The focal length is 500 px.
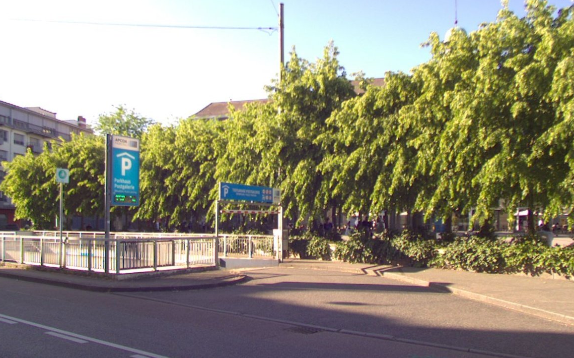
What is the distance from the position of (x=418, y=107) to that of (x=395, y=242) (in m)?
4.82

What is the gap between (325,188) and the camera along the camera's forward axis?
18.5 metres

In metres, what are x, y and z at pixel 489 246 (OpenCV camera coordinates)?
(5.77, 1.91, 14.84)

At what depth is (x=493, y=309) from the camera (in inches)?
377

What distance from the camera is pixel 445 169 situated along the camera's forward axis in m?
15.6

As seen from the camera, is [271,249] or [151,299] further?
[271,249]

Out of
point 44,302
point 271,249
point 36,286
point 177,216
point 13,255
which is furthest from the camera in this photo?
point 177,216

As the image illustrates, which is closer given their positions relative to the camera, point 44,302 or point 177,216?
point 44,302

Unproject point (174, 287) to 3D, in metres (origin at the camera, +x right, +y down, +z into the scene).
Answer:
(-2.72, 2.56, 11.64)

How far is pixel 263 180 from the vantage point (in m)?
21.5

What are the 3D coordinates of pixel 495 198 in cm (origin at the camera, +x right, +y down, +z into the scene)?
(565, 55, 1426)

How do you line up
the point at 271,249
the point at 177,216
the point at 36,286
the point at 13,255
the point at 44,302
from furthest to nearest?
1. the point at 177,216
2. the point at 271,249
3. the point at 13,255
4. the point at 36,286
5. the point at 44,302

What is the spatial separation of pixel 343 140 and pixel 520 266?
7.19 m

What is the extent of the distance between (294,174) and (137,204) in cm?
633

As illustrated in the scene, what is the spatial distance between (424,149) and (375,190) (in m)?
2.23

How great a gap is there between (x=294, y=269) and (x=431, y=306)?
8.59 metres

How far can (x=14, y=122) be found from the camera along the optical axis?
68344mm

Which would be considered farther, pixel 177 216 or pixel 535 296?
pixel 177 216

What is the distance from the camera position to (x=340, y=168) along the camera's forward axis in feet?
59.0

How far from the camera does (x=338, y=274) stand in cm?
1585

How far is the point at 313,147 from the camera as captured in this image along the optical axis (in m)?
20.2

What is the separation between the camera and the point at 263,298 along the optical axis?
35.2ft

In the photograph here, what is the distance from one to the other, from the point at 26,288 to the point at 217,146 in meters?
14.2
